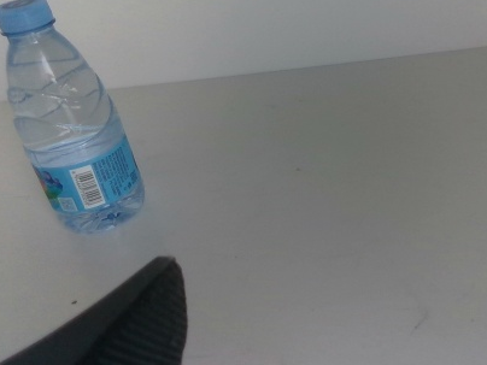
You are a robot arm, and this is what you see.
Scanning this photo from top to bottom, which of the bottle near x=69, y=125 or the blue cap near x=23, y=15 do you reach last?
the bottle
Which would take more wrapping paper to cover completely, the blue cap near x=23, y=15 or the bottle near x=69, y=125?
the bottle
